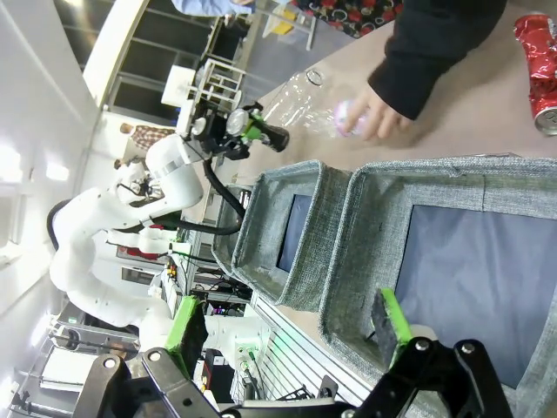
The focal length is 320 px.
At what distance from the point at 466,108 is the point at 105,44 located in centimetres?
621.6

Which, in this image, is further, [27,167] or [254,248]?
[27,167]

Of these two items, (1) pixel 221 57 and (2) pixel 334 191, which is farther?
(1) pixel 221 57

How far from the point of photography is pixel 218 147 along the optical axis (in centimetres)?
67.4

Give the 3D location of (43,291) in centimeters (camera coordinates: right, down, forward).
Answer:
(-316.3, 102.5, 332.9)

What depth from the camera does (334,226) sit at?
1.424ft

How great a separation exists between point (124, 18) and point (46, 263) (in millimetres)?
4487

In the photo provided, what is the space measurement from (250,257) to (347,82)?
423 millimetres

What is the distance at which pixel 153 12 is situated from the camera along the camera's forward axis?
4889 millimetres

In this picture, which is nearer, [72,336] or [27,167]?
[72,336]

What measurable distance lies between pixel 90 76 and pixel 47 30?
2.961 metres

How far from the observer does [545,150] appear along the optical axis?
0.741ft

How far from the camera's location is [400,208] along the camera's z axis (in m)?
0.384

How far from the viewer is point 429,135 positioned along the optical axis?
0.378 m

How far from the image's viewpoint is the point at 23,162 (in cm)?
246.5

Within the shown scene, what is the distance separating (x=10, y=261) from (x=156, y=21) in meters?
4.968

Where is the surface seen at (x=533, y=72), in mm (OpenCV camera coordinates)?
(249, -139, 212)

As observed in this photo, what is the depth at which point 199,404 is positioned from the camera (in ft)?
0.243

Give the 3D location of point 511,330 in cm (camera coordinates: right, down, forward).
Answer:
(21.7, 10.8, 22.4)

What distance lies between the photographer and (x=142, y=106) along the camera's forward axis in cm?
530.5

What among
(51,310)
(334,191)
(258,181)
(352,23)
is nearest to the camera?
(334,191)

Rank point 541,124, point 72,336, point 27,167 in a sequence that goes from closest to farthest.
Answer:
point 541,124, point 72,336, point 27,167

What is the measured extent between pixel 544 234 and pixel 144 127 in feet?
16.150
